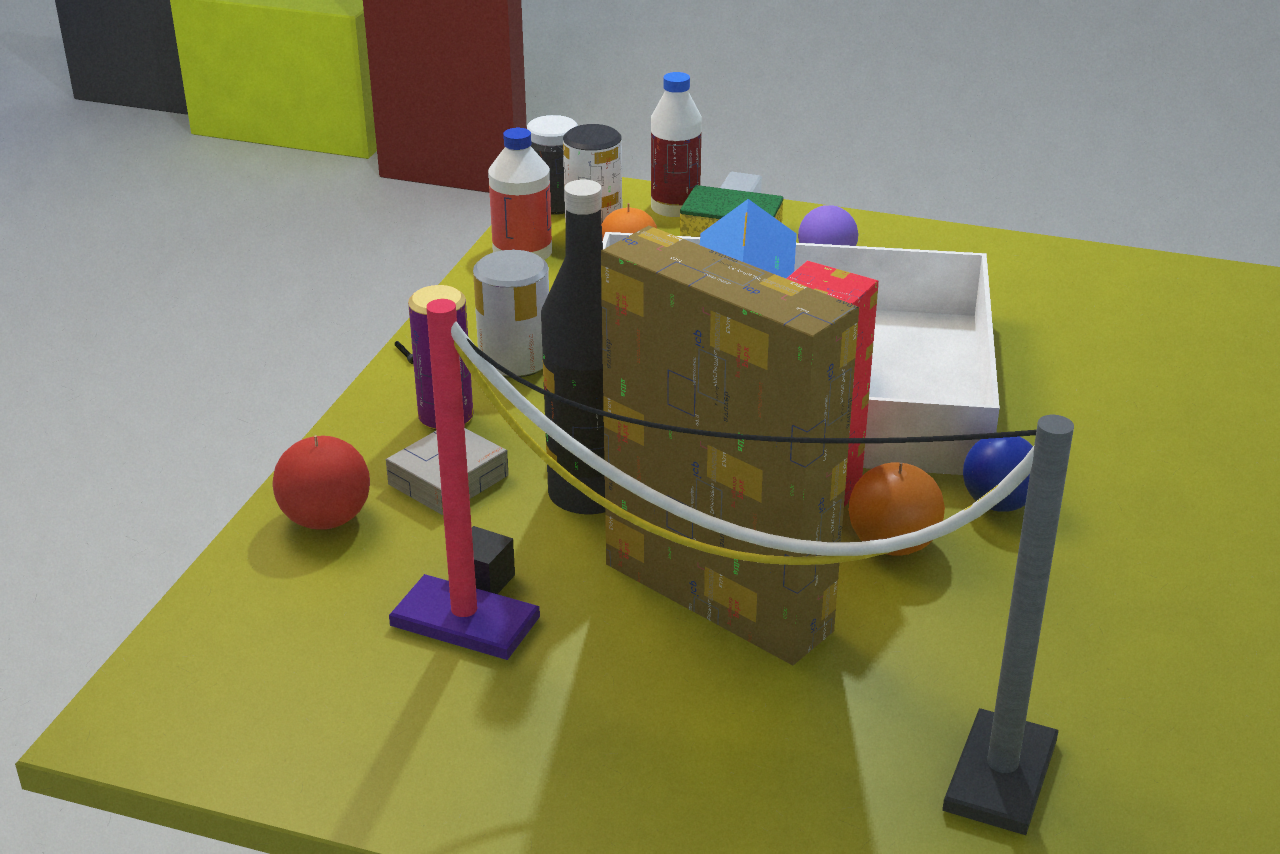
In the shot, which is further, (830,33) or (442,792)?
(830,33)

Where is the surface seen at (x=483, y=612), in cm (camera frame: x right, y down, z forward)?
(-12.7, 15.0, 138.2)

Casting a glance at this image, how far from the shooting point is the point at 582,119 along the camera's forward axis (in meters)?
4.253

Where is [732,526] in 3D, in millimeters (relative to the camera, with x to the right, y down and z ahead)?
(66, 72, 1225)

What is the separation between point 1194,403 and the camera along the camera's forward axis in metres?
1.669

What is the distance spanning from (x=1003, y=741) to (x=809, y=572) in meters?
0.196

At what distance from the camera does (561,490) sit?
4.970 ft

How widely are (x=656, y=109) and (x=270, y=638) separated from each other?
0.856 meters

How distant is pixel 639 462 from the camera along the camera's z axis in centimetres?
136.8

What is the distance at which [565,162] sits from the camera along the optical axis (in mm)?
1919

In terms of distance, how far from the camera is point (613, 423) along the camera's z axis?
136.9 centimetres

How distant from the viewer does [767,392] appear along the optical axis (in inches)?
48.66

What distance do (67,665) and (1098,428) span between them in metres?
1.626

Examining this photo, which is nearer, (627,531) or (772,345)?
(772,345)

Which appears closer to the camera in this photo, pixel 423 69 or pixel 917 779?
pixel 917 779

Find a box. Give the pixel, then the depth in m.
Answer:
(423, 469), 1.526 m

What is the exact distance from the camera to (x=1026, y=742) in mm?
1255

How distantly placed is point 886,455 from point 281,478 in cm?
54.4
